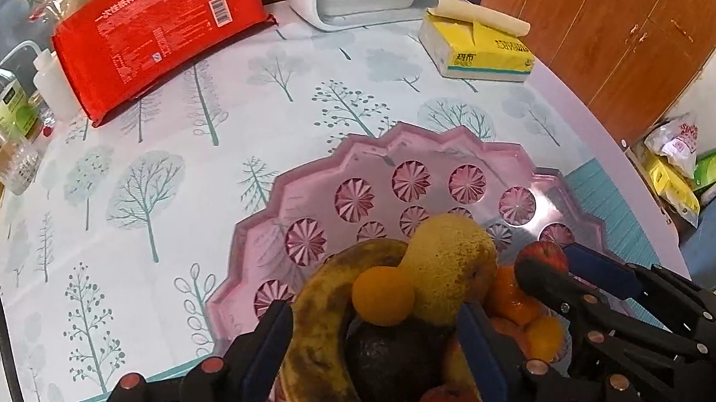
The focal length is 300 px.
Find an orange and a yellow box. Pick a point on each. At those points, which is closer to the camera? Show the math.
Orange: pixel (382, 294), depth ≈ 14.8 cm
Yellow box: pixel (462, 48), depth ≈ 30.3 cm
Compare the depths: 14.8 < 30.3
Answer: orange
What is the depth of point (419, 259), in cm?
16.6
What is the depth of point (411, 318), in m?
0.17
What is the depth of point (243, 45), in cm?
34.4
